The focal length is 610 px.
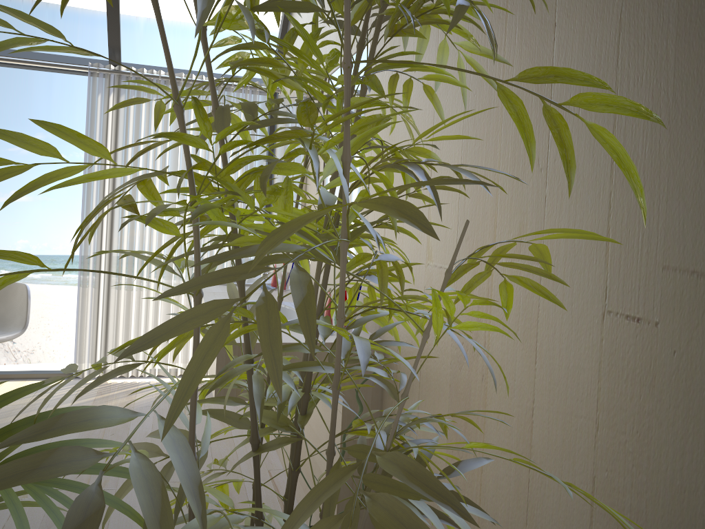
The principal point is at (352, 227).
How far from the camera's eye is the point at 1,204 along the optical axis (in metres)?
12.9

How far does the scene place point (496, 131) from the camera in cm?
134

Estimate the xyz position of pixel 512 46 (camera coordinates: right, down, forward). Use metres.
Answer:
(0.34, -0.39, 1.29)

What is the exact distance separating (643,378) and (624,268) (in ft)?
0.54

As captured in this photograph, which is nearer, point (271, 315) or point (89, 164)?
point (271, 315)

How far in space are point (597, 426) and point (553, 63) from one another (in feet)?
2.13

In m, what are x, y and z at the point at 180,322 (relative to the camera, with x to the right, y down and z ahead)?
(-0.13, 0.07, 0.45)

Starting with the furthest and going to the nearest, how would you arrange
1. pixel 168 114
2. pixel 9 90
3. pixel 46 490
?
pixel 9 90, pixel 168 114, pixel 46 490

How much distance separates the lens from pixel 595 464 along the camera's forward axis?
3.23 feet

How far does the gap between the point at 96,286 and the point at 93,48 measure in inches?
442

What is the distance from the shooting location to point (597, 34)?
1029 mm

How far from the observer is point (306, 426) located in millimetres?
2408

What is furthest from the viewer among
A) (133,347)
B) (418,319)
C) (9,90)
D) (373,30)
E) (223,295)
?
(9,90)

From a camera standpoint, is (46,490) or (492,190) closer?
(46,490)

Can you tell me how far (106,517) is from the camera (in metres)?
0.73

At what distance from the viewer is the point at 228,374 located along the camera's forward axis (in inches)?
27.1

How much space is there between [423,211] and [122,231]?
2917 millimetres

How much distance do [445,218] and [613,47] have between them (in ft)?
2.20

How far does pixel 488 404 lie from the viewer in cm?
132

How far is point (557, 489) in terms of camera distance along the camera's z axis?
1074 millimetres

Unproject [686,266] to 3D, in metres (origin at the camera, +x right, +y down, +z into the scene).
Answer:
(0.45, 0.05, 0.83)

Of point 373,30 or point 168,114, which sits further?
point 168,114

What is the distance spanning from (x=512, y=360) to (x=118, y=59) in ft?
12.2
